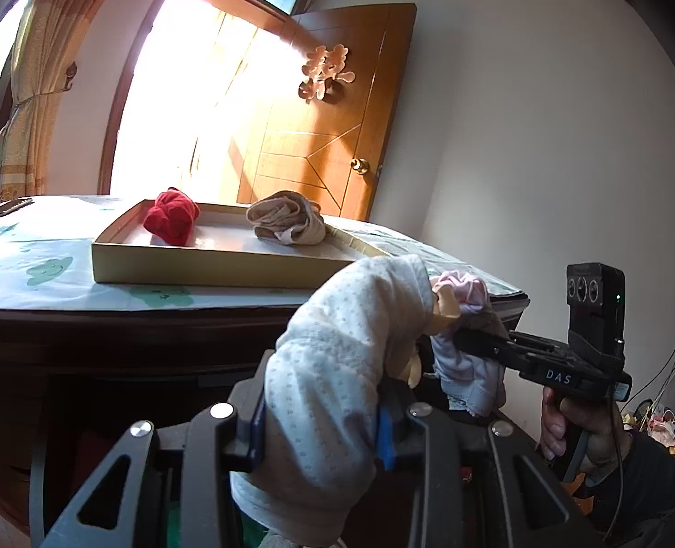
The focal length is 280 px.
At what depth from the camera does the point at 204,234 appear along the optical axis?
1.048 feet

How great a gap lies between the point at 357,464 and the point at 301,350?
0.133 ft

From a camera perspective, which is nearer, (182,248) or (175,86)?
(182,248)

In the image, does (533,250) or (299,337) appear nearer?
(299,337)

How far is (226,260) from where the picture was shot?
18.5cm

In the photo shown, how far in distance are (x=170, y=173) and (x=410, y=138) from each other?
2341 mm

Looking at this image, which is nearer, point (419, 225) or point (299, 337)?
point (299, 337)

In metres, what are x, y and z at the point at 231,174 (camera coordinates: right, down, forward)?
(-0.591, -0.567, 1.419)

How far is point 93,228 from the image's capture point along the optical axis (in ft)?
0.771

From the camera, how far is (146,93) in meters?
1.666

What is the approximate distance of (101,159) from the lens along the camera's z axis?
717mm

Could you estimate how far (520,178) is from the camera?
2.667ft

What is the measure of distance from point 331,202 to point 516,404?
1.149 m

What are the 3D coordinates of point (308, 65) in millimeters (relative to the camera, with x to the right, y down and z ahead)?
(-120, -988, 1038)

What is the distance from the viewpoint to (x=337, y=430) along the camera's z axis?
7.2 cm

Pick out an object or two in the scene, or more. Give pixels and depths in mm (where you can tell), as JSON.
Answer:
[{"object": "dark phone", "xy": [7, 207]}, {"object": "wooden door", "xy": [325, 149], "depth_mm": 1087}, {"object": "shallow cardboard tray", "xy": [216, 268], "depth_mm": 183}]

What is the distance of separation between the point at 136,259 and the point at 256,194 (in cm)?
124.9

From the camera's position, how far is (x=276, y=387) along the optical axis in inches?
3.09
